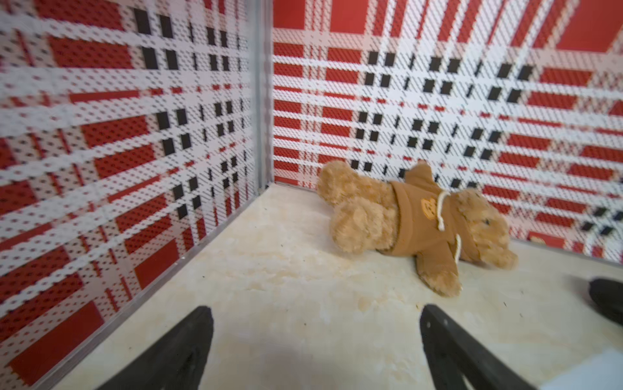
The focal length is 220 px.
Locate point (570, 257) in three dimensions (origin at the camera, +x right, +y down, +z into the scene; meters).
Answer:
(0.480, 0.113, 0.408)

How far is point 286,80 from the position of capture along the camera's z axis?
48.0 centimetres

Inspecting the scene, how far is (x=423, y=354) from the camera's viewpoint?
234 mm

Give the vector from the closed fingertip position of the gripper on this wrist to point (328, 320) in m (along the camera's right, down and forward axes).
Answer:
(0.016, 0.090, 0.162)

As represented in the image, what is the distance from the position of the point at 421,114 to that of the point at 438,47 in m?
0.106

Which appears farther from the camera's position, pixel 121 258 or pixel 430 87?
pixel 430 87

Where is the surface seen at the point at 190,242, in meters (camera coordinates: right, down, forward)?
(-0.222, 0.084, 0.391)

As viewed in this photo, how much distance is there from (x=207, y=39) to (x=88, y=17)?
0.154 m

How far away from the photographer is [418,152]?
471mm

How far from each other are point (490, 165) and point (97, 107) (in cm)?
62.0

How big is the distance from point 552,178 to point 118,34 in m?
0.705

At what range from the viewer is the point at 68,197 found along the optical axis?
0.216 metres

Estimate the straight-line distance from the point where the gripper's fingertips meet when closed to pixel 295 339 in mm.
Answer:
172

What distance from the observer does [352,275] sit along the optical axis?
0.319 meters

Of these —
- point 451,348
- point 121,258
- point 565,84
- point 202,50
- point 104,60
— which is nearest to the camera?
point 451,348

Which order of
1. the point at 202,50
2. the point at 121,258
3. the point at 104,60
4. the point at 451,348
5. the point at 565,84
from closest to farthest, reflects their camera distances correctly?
the point at 451,348, the point at 104,60, the point at 121,258, the point at 202,50, the point at 565,84

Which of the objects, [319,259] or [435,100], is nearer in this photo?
[319,259]

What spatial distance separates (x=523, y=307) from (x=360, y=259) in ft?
0.736

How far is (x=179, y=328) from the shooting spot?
7.7cm

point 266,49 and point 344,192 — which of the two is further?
point 266,49

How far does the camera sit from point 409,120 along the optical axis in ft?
1.465

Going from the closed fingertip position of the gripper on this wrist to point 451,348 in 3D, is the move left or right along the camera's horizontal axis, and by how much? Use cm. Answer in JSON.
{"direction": "right", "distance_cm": 4.7}

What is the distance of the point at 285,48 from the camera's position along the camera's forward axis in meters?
0.453

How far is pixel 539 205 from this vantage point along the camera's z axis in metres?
0.450

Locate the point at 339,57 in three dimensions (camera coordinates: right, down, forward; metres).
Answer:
(0.048, -0.250, 0.430)

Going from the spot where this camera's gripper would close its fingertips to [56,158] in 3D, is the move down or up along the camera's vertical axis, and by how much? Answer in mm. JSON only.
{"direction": "up", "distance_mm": 80}

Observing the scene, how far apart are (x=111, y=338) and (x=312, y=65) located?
0.493 m
